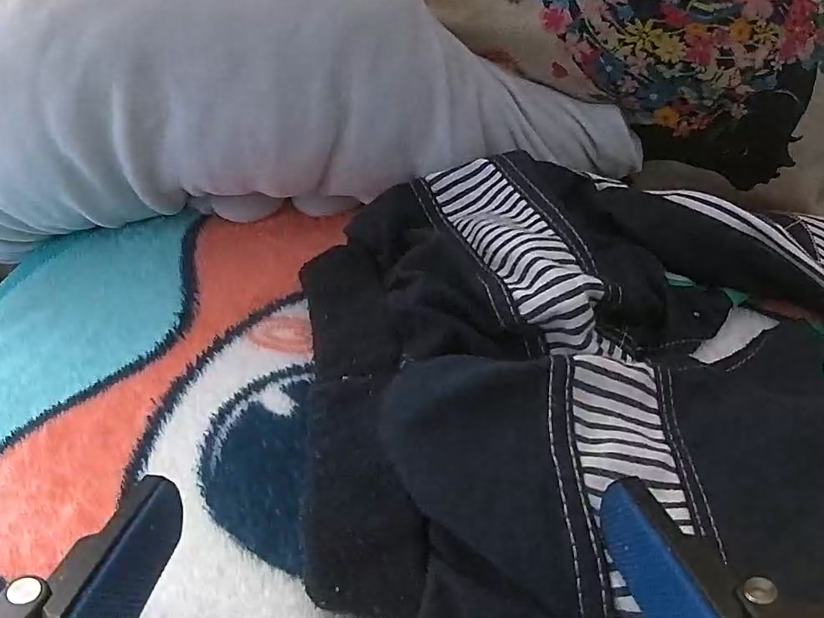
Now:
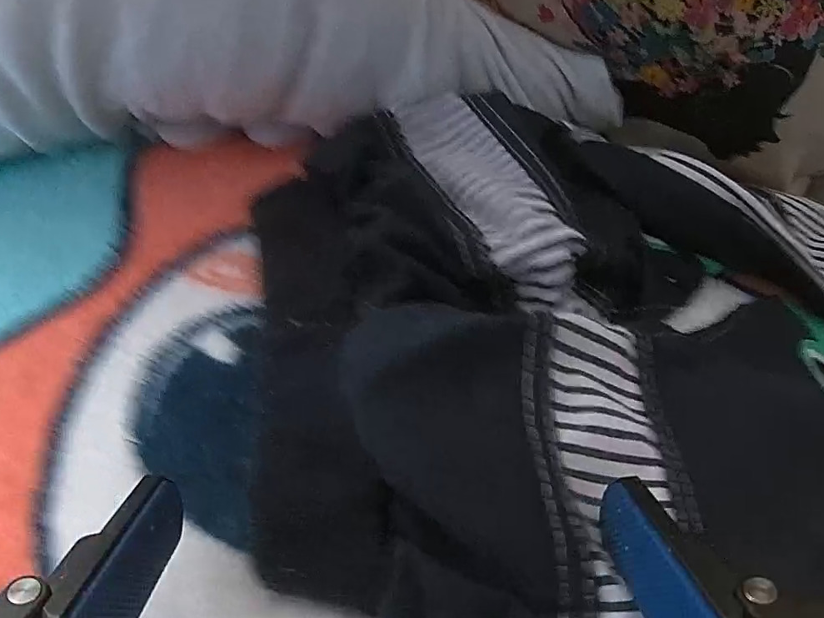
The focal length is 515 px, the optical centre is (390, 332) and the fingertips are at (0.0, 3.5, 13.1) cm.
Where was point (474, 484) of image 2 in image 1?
[500, 509]
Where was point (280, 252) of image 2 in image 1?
[328, 314]
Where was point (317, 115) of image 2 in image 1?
[358, 186]
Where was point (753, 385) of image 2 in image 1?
[772, 407]
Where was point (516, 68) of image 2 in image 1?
[538, 125]
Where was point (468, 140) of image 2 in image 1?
[494, 199]
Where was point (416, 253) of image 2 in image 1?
[450, 309]
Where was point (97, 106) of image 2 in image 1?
[155, 187]
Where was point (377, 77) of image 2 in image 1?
[409, 147]
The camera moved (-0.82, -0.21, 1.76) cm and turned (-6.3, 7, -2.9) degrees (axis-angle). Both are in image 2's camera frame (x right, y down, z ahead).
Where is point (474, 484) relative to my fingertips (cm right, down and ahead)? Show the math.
Same point in image 1: (500, 509)
Lens distortion: small
With the camera's turn undone = (500, 509) rotated by (6.3, -7, 2.9) degrees = (426, 449)
Parallax in x = 426 - 474 = -48 px
Pixels from centre = 426 - 390 = 36 px
Depth = (focal length × move right - pixels from centre × move ahead) / parallax = (515 × (-0.82) - 36 × 1.76) / (-48) = (-422.3 - 63.36) / (-48) = -485.66 / (-48) = 10.1 cm
Right of the camera = (x - centre x) × depth / focal length = (474 - 390) × 10.1 / 515 = 1.6 cm
Down from the camera = (y - centre y) × depth / focal length = (484 - 332) × 10.1 / 515 = 3.0 cm
From the fingertips = (right, down, depth) - fingertips = (1.6, 3.0, 10.1) - (0.0, 3.5, 13.1) = (1.6, -0.5, -3.0) cm
If I closed now, would that point be between the fingertips? maybe
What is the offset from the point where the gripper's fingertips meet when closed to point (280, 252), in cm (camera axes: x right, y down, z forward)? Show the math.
Same point in image 1: (328, 314)
Lens distortion: too large to triangulate
Depth ≈ 17.7 cm
Right of the camera = (x - centre x) × depth / focal length = (280 - 390) × 17.7 / 515 = -3.8 cm
Down from the camera = (y - centre y) × depth / focal length = (252 - 332) × 17.7 / 515 = -2.7 cm
From the fingertips = (right, down, depth) - fingertips = (-3.8, -2.7, 17.7) - (0.0, 3.5, 13.1) = (-3.8, -6.2, 4.6) cm
If I closed now, would that point be between the fingertips? no
